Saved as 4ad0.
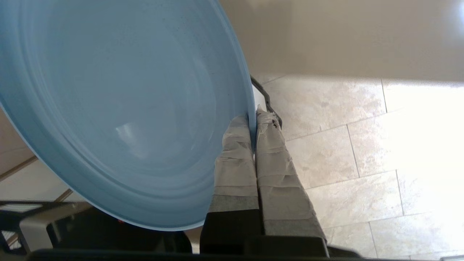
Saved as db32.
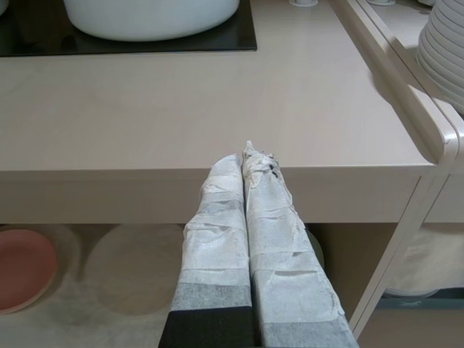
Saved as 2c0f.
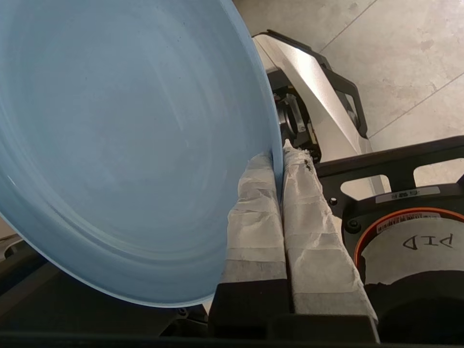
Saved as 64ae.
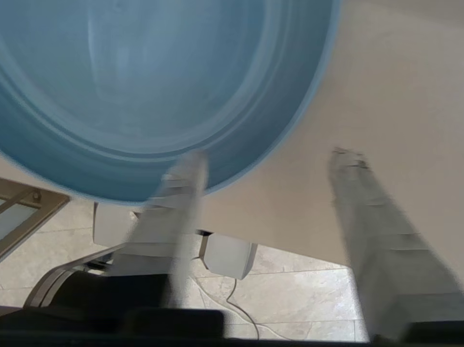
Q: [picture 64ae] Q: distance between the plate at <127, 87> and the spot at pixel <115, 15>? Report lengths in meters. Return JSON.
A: {"value_m": 0.04}
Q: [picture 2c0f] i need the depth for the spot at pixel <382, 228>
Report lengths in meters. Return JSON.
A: {"value_m": 0.22}
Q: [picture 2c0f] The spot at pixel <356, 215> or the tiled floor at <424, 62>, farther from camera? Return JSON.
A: {"value": "tiled floor at <424, 62>"}
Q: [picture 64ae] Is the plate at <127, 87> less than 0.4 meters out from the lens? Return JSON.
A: {"value": true}
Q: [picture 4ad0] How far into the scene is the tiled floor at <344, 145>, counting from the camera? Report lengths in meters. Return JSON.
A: {"value_m": 1.21}
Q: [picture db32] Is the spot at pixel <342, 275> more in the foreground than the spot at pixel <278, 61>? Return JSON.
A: {"value": false}
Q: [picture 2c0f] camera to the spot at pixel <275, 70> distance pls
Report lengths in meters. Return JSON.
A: {"value_m": 0.81}
